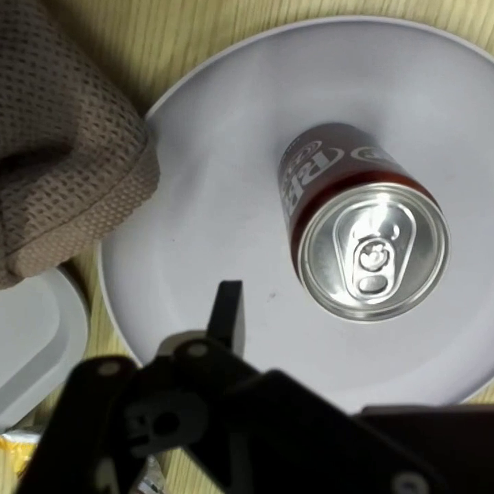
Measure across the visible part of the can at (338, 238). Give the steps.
Actual span ≈ 5.2 cm
Edge pixels: (299, 279), (405, 172)
Span in the image = √((405 − 299)² + (279 − 172)²) = 151 px
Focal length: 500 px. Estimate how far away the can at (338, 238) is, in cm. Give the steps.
Depth = focal length × actual span ÷ span in the image = 500 × 5.2 ÷ 151 = 17.2 cm
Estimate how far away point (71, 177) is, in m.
0.215
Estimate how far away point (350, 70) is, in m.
0.245
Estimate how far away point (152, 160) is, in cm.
22.9
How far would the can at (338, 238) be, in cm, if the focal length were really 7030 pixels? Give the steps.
Depth = focal length × actual span ÷ span in the image = 7030 × 5.2 ÷ 151 = 242.1 cm
